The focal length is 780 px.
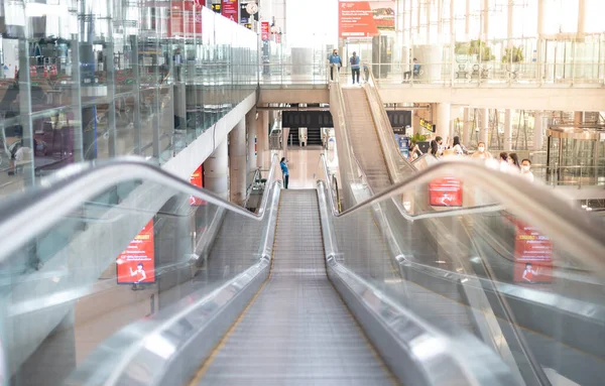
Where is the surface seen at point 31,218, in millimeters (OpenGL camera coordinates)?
(-661, -62, -1895)

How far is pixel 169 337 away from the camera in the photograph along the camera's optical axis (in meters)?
3.77

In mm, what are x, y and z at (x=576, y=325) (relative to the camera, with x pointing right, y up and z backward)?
(812, -392, -2301)

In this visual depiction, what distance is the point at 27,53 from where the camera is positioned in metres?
5.15

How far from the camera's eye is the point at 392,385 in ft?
12.9

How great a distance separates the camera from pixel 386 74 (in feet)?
101

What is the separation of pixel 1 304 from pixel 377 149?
63.8 feet

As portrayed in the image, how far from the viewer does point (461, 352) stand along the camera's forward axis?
326 centimetres

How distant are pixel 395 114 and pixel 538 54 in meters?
6.79

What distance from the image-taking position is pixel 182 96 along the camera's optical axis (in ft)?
36.8

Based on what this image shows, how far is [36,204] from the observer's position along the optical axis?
1.92 meters

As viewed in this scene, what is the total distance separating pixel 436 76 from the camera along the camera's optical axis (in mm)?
30234

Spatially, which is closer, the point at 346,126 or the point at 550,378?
the point at 550,378

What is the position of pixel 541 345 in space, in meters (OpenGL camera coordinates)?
(0.79, -0.50, -2.57)

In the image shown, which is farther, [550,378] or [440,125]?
[440,125]

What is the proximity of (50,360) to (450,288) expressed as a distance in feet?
6.80

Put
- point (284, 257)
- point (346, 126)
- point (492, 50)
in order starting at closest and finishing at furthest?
point (284, 257) < point (346, 126) < point (492, 50)

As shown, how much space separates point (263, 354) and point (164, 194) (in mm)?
1258

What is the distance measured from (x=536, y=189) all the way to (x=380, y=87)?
93.2 ft

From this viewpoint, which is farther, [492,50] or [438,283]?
[492,50]

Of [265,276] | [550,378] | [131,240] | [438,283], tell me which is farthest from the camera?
[265,276]

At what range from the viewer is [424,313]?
409cm

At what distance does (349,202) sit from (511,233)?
15.1 metres
